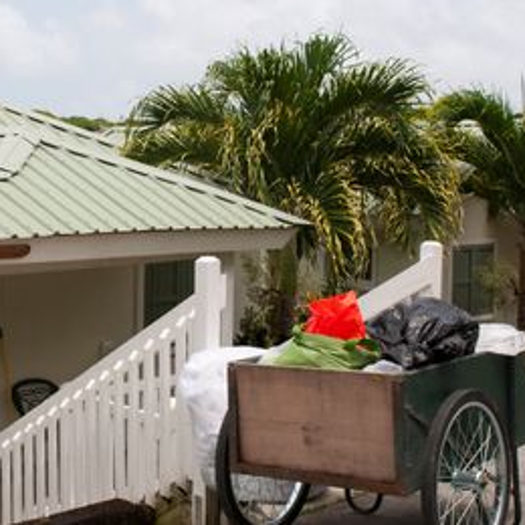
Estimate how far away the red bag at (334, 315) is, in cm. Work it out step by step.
Edge pixels: (303, 324), (365, 324)
Real size ≈ 33.2 cm
Size in pixels = 365 - 303 = 62 px
Focal length ≈ 1210 px
Depth = focal length · real size / size in pixels = 1210 · 33.2 / 62 = 647.9 cm
